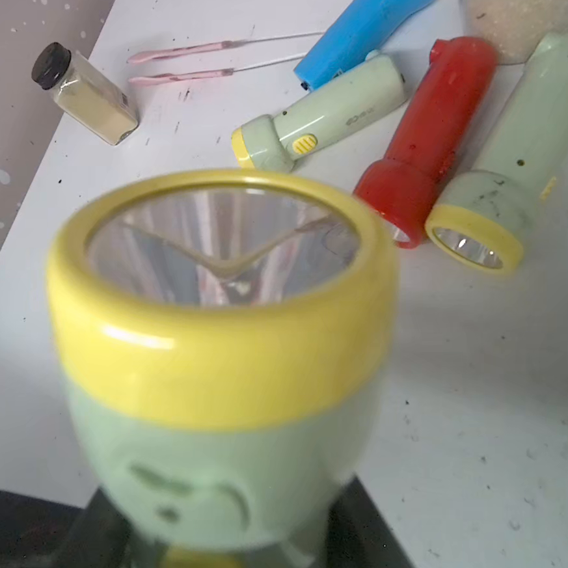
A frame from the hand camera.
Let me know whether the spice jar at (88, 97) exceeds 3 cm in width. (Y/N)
Y
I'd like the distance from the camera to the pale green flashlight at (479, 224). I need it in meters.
0.206 m
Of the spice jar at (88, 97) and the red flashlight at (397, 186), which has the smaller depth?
the red flashlight
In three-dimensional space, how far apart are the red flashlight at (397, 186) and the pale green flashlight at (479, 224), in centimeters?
4.7 cm
